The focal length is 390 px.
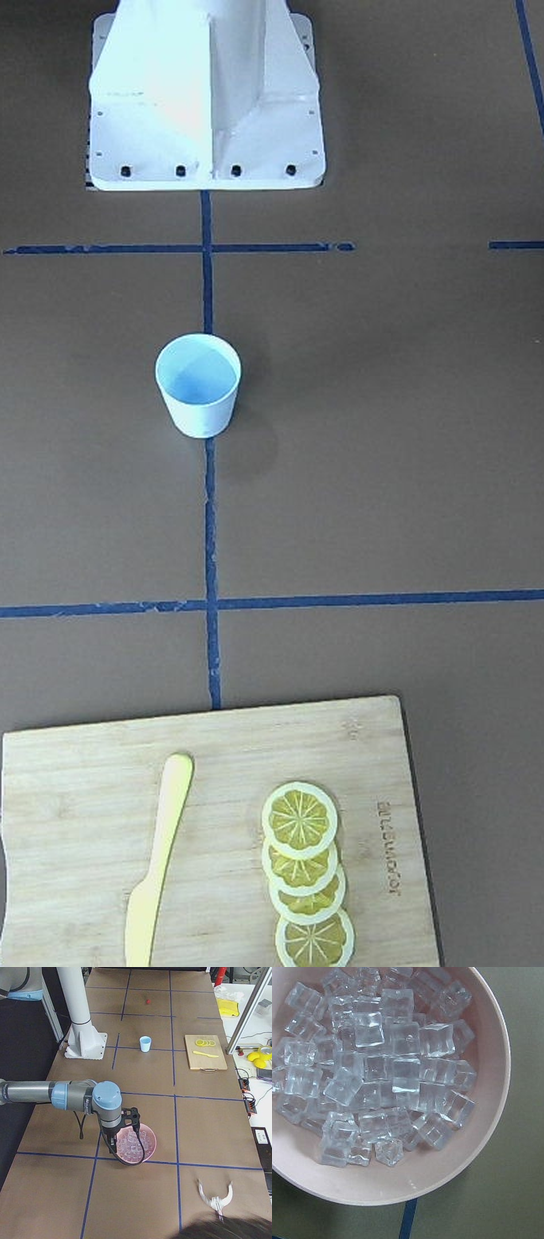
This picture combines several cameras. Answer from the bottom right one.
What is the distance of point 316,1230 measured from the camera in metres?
0.381

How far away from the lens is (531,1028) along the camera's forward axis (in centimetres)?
36.5

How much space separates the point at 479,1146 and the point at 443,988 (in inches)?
4.90

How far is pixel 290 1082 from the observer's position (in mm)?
311

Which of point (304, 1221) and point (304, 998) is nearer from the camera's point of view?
point (304, 998)

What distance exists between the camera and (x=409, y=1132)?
328mm

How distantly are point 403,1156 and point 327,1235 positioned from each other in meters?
0.120

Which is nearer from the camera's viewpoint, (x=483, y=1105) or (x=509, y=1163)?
(x=483, y=1105)

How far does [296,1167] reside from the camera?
30.0cm

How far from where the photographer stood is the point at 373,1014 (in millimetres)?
311

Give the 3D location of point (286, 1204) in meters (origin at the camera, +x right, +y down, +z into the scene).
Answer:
(-0.118, 0.099, 0.379)

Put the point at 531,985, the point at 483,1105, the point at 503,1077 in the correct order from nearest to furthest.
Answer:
the point at 503,1077
the point at 483,1105
the point at 531,985

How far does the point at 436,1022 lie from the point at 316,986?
0.338 feet

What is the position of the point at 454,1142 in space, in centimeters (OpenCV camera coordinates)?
(3.8, 3.2, 31.9)

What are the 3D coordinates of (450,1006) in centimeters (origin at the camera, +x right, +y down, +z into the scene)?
(3.3, -7.5, 30.0)

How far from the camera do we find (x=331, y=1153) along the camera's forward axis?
1.062ft

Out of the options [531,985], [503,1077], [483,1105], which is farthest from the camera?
[531,985]

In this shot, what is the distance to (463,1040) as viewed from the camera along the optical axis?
1.049 ft

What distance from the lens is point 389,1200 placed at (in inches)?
11.15

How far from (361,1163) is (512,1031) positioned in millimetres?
185

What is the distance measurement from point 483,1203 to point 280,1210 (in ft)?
0.647
